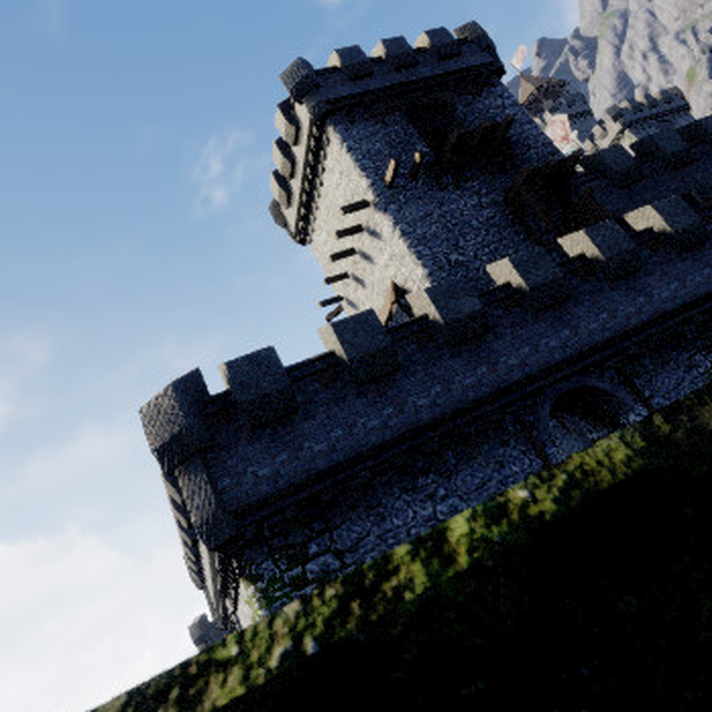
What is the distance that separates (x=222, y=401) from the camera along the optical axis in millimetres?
16770

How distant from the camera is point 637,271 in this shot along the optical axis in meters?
20.8

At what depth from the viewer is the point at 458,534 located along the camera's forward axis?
752 millimetres

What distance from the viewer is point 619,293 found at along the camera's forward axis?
20.3 meters

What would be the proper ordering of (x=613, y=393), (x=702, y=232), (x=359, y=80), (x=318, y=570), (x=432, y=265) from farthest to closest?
(x=359, y=80), (x=432, y=265), (x=702, y=232), (x=613, y=393), (x=318, y=570)

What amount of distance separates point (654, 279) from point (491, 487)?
8925 millimetres

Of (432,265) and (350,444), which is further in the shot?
(432,265)

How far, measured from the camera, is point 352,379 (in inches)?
686

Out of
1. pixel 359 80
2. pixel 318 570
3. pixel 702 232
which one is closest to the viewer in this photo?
pixel 318 570

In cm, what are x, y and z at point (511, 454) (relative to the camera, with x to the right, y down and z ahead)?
(406, 249, 1799)

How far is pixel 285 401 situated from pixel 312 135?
17.5m

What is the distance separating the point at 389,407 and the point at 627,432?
16633mm

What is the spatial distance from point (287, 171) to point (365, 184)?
739 centimetres

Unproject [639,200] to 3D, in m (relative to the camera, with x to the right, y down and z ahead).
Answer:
(11.47, -6.39, 26.15)

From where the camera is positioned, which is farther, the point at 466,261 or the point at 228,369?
the point at 466,261

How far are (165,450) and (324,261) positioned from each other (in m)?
21.0

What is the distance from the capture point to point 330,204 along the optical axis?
31820 mm

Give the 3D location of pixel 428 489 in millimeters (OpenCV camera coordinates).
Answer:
(1762, 3242, 17216)

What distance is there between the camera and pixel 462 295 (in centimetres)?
1871

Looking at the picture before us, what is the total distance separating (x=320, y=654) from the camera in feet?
2.14

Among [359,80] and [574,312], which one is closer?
[574,312]

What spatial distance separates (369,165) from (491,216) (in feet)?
18.8

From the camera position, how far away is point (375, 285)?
1201 inches
